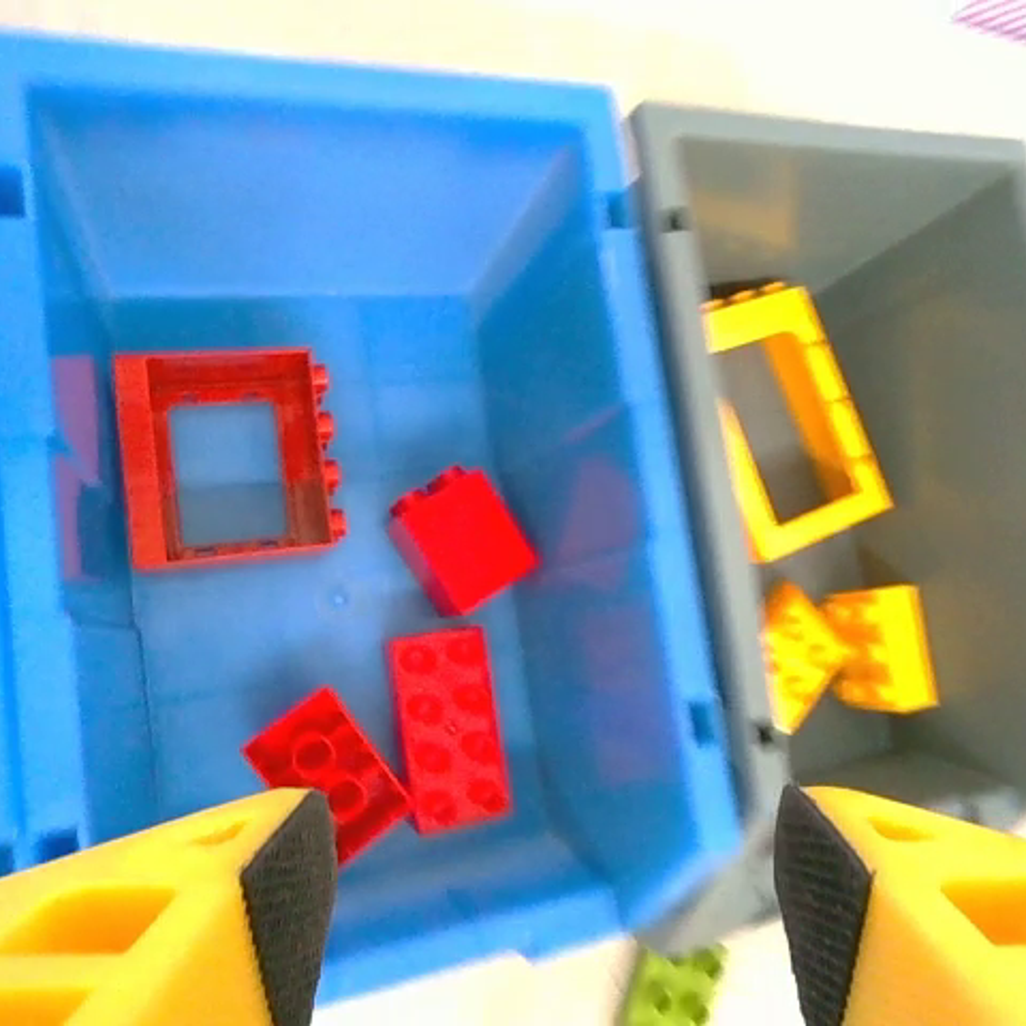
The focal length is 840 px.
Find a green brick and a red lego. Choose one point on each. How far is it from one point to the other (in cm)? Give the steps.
Green brick: at (672, 992), depth ≈ 29.8 cm
Red lego: at (454, 529), depth ≈ 27.2 cm
Gap across the image ≈ 18.2 cm
Depth gap = 29.8 − 27.2 = 2.6 cm
Distance = √(gap across the image² + depth gap²) = √(18.2² + 2.6²) = 18.4 cm
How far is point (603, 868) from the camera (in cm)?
25.6
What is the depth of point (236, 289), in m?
0.281
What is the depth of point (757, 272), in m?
0.331
